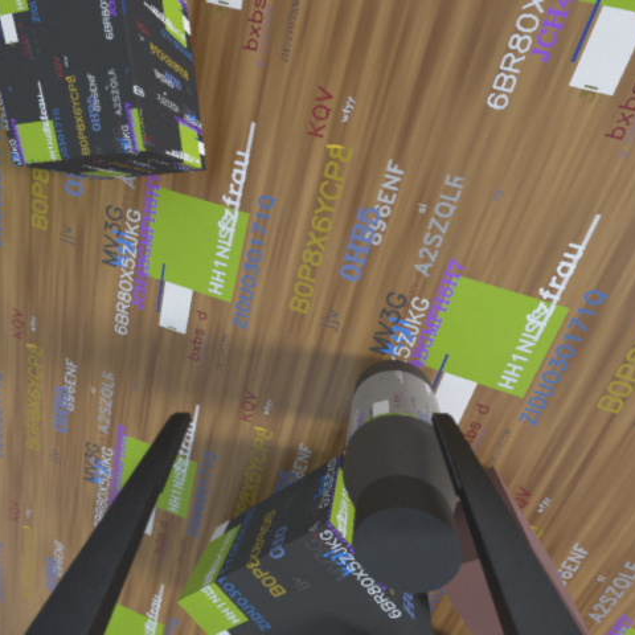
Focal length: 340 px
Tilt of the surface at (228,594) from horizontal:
0 degrees
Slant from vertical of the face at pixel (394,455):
23 degrees
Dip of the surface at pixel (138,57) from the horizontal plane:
89 degrees
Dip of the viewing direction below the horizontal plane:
72 degrees
